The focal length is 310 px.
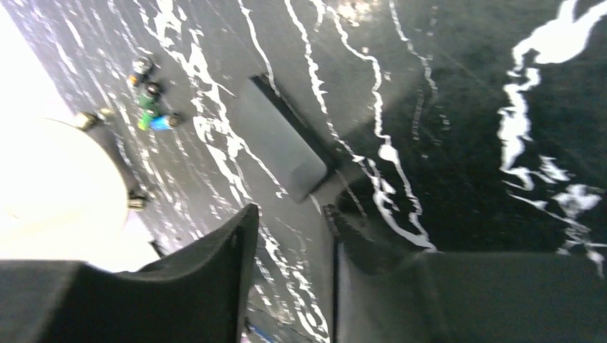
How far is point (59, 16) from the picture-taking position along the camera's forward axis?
33.3 cm

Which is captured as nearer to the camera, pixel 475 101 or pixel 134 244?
pixel 475 101

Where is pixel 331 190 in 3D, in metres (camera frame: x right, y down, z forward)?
(0.013, 0.007, 0.147)

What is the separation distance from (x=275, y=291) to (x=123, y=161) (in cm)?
35.1

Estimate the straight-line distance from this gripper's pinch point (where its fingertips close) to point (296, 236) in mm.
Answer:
51

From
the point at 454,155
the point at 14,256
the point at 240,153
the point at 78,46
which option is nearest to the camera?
the point at 454,155

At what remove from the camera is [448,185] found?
0.101 metres

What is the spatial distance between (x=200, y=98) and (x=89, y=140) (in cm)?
35.9

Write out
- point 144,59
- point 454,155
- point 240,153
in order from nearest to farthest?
point 454,155, point 240,153, point 144,59

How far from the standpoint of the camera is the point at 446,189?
102 millimetres

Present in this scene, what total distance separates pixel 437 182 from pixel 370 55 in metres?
0.047

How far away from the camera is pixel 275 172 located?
0.173 meters

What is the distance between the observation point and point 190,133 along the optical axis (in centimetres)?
23.5

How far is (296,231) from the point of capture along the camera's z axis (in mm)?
193

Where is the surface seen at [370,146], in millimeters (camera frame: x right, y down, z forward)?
(25, -10, 116)

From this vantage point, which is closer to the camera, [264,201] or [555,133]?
[555,133]

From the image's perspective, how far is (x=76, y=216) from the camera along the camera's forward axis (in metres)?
0.443

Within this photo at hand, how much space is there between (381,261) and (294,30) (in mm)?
87

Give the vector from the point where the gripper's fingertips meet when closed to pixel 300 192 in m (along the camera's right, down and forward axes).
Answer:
(0.006, -0.008, 0.014)

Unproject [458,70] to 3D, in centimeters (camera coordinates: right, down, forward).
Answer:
(4.1, -2.8, 8.2)

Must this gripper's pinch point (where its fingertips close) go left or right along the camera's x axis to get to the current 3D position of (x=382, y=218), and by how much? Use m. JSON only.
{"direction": "right", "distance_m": 0.041}

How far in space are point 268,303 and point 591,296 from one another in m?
0.313

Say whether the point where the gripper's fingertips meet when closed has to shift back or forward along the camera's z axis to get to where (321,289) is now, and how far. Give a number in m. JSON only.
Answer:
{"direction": "forward", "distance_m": 0.060}

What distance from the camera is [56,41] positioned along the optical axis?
16.05 inches

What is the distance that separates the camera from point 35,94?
0.605 m

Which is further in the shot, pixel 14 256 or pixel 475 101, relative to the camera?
pixel 14 256
